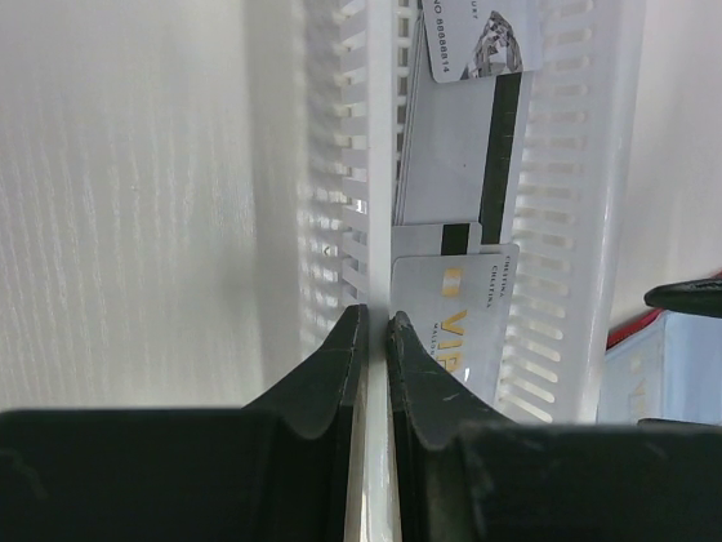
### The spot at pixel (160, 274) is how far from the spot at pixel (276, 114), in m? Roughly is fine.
Approximately 0.06 m.

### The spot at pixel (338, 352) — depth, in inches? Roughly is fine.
Around 4 in.

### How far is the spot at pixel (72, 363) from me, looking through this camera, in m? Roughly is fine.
0.15 m.

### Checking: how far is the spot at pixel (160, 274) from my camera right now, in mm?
I'd estimate 154 mm.

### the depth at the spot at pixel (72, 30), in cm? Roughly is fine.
I'd estimate 13 cm.

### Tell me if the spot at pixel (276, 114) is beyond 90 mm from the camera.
Yep

